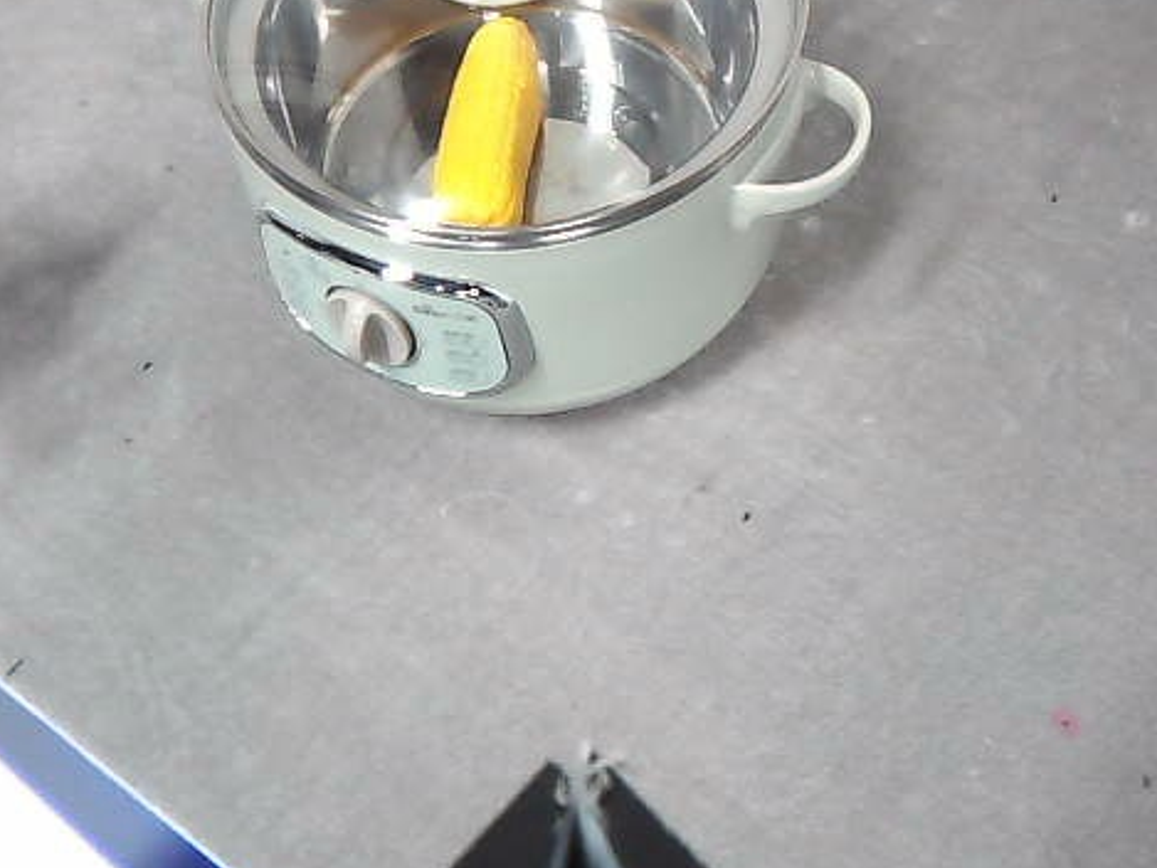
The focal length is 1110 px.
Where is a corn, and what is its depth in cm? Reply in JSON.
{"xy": [492, 122], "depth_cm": 49.4}
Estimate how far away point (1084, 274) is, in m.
0.55
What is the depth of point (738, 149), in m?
0.42
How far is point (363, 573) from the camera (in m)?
0.50
